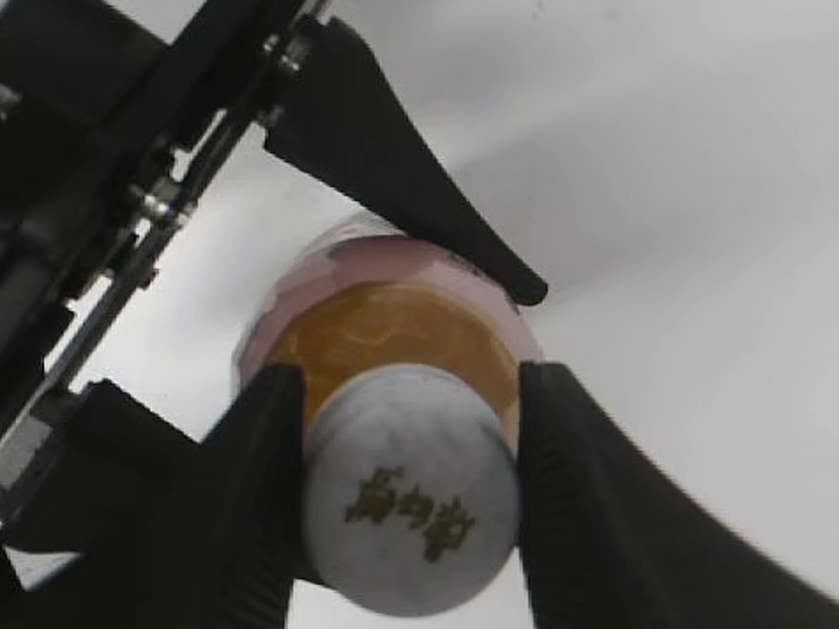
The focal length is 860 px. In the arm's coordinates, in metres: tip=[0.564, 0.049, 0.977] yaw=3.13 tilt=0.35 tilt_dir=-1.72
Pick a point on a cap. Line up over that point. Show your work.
Cap: at (414, 488)
Spot straight below the gripper: (414, 429)
Gap right in the image ~ -0.001 m
Gap up in the image ~ -0.004 m
Image right, in the arm's axes = (cos(yaw), sin(yaw)) = (cos(3.13), sin(3.13)) = (-1.000, 0.012)
Image up, in the arm's axes = (-sin(yaw), cos(yaw)) = (-0.012, -1.000)
Move = gap right * image right + gap up * image up = -0.001 * (-1.000, 0.012) + (-0.004) * (-0.012, -1.000) = (0.001, 0.004) m
Goal = tip + move = (0.564, 0.049) + (0.001, 0.004) = (0.565, 0.053) m
Length of the move = sqrt(0.001**2 + 0.004**2) = 0.004 m
Lined up before moving (within 0.02 m)? 0.004 < 0.02, so yes
